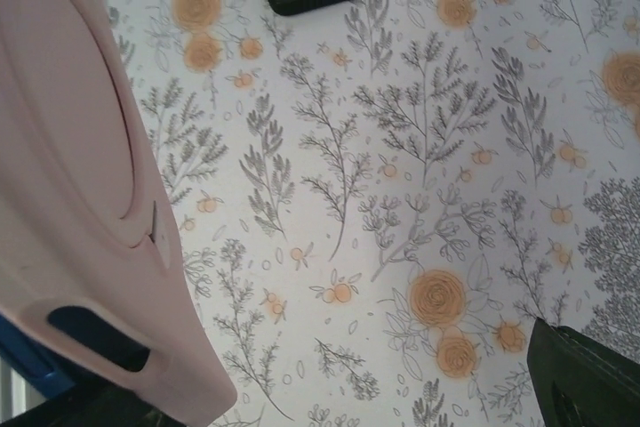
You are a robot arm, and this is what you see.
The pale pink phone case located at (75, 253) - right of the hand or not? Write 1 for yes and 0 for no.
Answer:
0
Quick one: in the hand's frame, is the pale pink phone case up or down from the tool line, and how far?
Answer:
Move 42 mm up.
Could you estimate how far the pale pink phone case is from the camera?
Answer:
Looks like 57 mm.
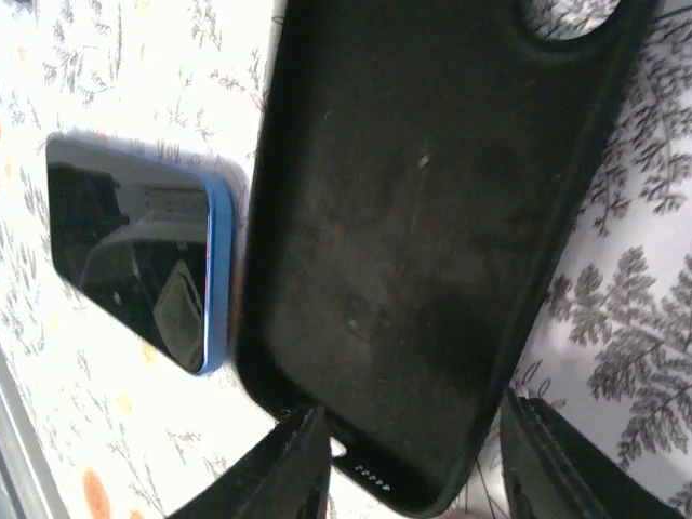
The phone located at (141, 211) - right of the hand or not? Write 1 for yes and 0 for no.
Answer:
0
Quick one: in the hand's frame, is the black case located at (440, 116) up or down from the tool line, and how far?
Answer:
Move 57 mm up.
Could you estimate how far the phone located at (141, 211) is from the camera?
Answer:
Looks like 173 mm.
